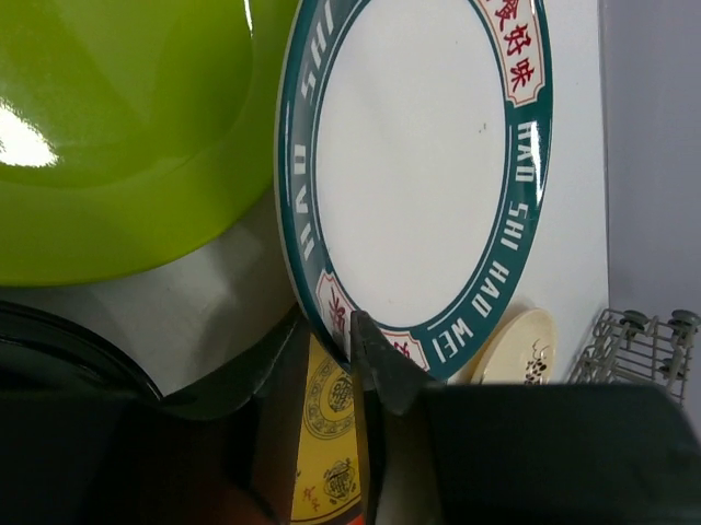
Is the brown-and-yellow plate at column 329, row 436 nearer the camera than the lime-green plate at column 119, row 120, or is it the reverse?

The lime-green plate

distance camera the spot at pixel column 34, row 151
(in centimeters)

Approx. 11.2cm

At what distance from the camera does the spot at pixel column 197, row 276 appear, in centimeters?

Approx. 15.7cm

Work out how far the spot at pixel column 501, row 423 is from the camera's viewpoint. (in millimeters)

Approx. 32mm

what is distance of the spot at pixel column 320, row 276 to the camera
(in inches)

Approx. 5.7in

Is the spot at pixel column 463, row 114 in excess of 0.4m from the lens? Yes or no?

No

